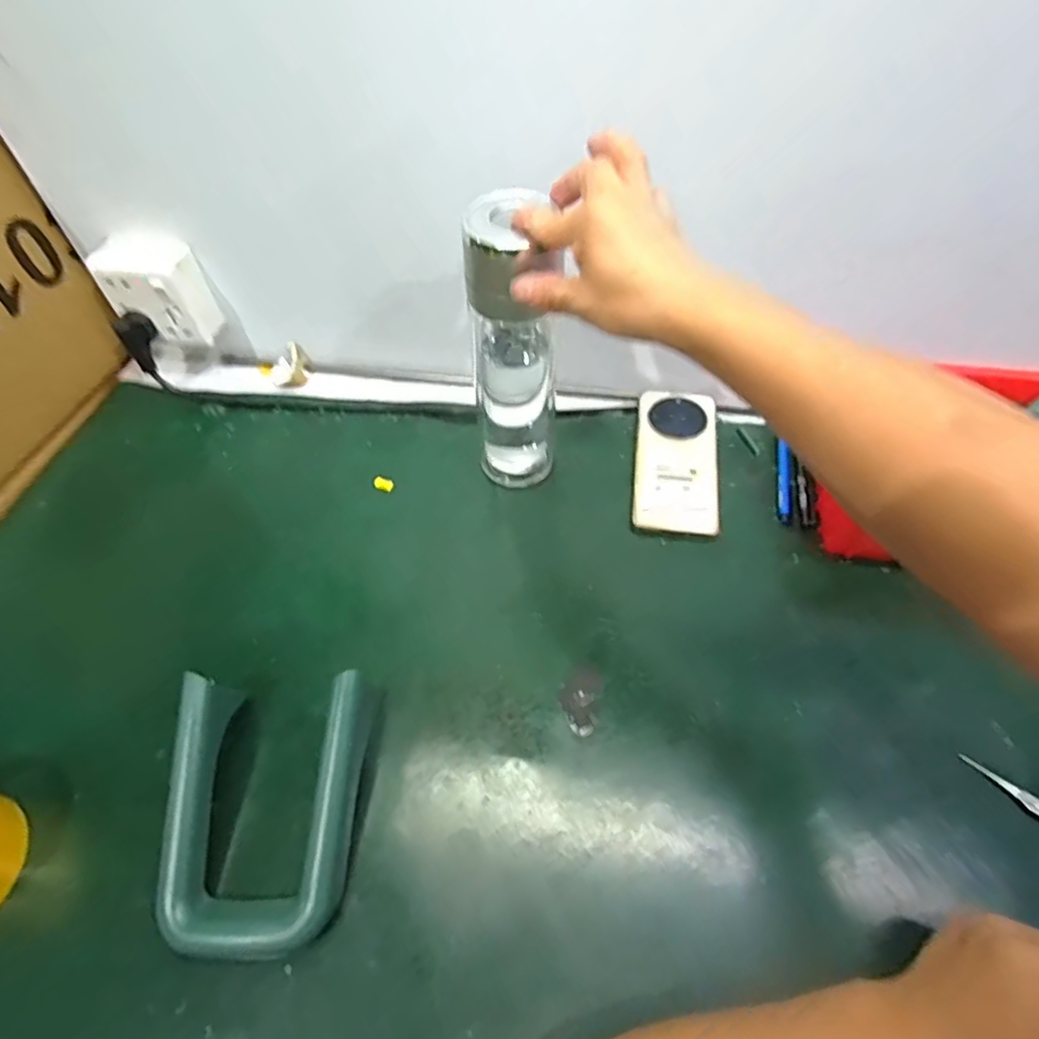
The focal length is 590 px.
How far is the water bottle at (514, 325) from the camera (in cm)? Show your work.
Endpoints: (507, 187), (524, 488)
Physical span ≈ 24.5 cm
Span in the image = √((524 − 507)² + (488 − 187)²) = 301 px
Depth = focal length × physical span / span in the image = 590 × 24.5 / 301 = 48.0 cm
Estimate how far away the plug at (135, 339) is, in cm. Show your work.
Endpoints: (122, 314), (156, 372)
Physical span ≈ 6.9 cm
Span in the image = √((156 − 122)² + (372 − 314)²) = 67 px
Depth = focal length × physical span / span in the image = 590 × 6.9 / 67 = 60.8 cm
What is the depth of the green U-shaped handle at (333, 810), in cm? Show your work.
Endpoints: (234, 689), (202, 958)
Physical span ≈ 17.3 cm
Span in the image = √((234 − 202)² + (958 − 689)²) = 271 px
Depth = focal length × physical span / span in the image = 590 × 17.3 / 271 = 37.7 cm
